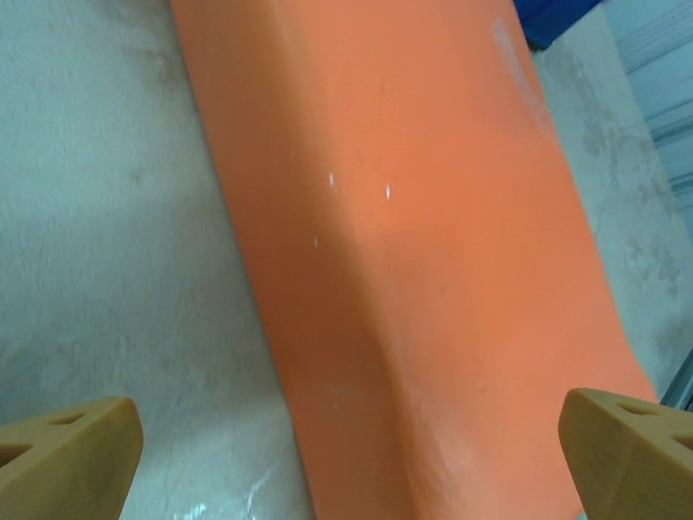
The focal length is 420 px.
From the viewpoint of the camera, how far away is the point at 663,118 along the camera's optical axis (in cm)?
58.7

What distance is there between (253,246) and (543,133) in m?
0.135

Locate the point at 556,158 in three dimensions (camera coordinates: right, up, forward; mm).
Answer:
(96, 44, 188)

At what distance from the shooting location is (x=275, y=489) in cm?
15.7

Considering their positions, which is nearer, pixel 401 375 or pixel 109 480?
pixel 109 480

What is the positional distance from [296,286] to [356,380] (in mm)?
37

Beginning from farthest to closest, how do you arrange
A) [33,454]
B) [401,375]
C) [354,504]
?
[354,504] > [401,375] > [33,454]

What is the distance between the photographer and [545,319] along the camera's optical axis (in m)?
0.155

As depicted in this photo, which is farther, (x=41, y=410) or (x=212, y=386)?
(x=212, y=386)

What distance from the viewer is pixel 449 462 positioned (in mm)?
116

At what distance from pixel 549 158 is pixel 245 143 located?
5.12 inches

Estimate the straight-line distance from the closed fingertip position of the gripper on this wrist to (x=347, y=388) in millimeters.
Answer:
36

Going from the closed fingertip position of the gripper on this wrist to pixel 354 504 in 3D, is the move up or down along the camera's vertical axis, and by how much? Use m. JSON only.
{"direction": "down", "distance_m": 0.048}

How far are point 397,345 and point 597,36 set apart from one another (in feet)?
1.860

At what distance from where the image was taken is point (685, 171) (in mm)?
584

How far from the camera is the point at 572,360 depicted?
0.524 ft

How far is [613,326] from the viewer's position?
184 millimetres

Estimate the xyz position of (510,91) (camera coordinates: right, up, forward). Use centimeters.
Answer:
(7.1, 7.0, 17.6)

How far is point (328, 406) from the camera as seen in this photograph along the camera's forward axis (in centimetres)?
14.0

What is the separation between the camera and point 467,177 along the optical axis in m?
0.146

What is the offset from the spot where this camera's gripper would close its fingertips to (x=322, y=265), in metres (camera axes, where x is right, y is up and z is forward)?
(-0.007, 0.032, 0.031)

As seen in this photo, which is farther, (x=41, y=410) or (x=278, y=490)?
(x=278, y=490)

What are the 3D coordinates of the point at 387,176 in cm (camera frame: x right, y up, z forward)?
(1.3, 2.4, 12.5)

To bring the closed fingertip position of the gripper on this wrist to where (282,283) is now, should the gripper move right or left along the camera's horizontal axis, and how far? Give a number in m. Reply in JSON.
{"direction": "left", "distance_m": 0.022}

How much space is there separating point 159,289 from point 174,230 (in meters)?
0.023

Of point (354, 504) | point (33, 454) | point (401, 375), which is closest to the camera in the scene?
point (33, 454)

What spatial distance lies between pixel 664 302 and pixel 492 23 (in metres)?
0.398
